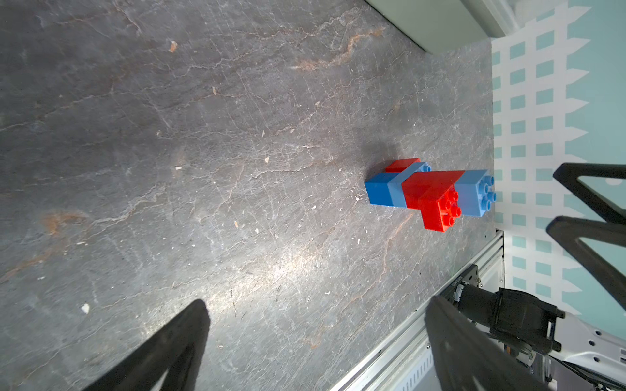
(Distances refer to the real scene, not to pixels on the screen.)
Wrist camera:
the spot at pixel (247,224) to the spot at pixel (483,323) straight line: 19.2 in.
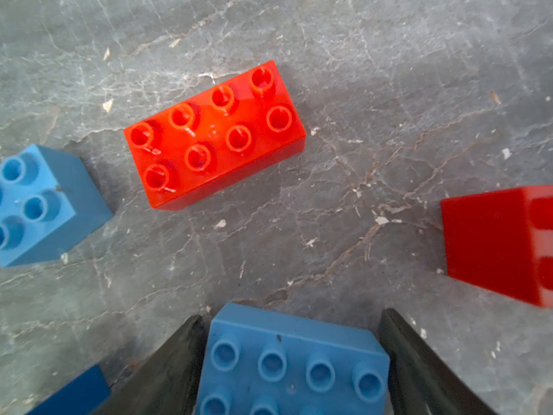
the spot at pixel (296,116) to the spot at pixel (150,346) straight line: 4.3 in.
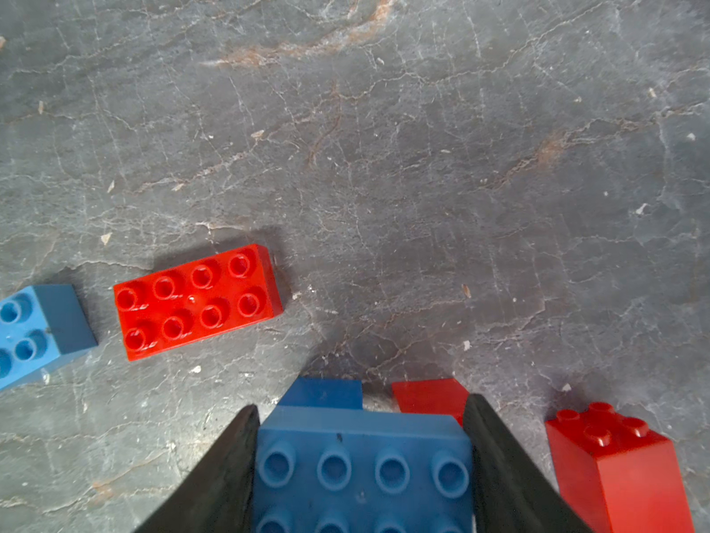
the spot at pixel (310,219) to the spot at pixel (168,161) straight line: 3.0 in.
